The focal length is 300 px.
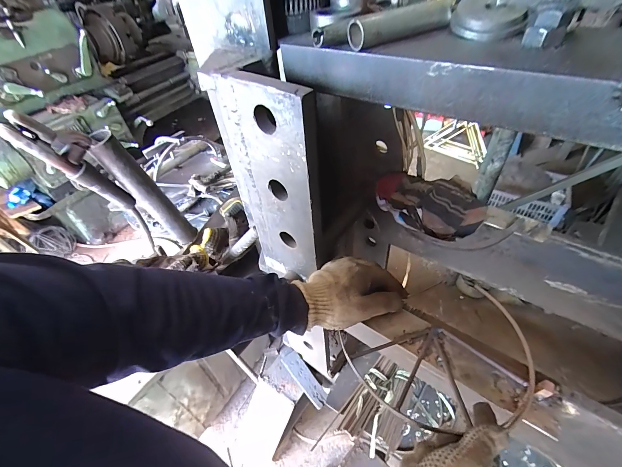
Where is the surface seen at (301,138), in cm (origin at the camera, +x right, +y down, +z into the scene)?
(-1.0, -9.6, 30.2)

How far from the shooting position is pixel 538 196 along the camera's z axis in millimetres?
1028

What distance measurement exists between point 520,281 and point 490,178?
63.4cm

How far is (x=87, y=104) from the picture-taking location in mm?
1747

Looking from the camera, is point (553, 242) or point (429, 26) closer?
point (429, 26)

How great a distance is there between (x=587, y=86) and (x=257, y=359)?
130.2cm

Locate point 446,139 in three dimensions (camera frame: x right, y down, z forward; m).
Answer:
(1.060, -0.733, 2.327)

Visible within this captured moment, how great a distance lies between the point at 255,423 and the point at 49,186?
1.737 meters

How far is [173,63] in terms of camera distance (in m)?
2.087

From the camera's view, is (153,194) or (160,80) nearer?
(153,194)

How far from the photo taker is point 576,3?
24.0 cm

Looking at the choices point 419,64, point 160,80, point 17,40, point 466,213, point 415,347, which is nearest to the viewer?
point 419,64

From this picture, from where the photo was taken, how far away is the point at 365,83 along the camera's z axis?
316mm

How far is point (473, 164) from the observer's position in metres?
2.242

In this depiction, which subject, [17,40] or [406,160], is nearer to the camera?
[406,160]

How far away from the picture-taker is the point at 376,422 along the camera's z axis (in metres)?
0.770

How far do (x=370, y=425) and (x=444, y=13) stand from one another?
2.838 ft

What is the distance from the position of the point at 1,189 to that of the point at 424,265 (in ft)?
7.764

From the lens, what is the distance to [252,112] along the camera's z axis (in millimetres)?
321

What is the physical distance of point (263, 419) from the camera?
1171 mm

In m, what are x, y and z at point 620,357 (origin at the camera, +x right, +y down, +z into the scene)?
(1.219, 0.488, 1.175)

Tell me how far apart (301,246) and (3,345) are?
31.2 centimetres

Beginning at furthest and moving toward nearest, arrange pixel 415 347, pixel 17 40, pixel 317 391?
pixel 17 40 > pixel 317 391 > pixel 415 347
